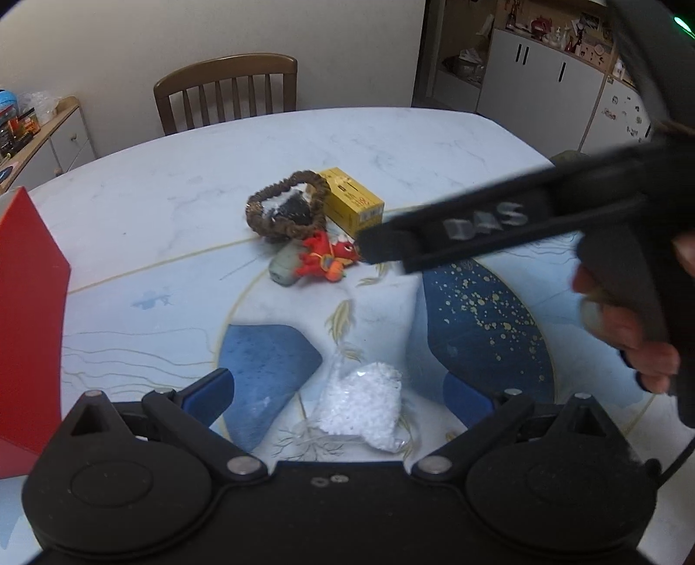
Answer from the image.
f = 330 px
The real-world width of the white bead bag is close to 1.7 inches.
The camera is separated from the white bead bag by 6.6 inches.
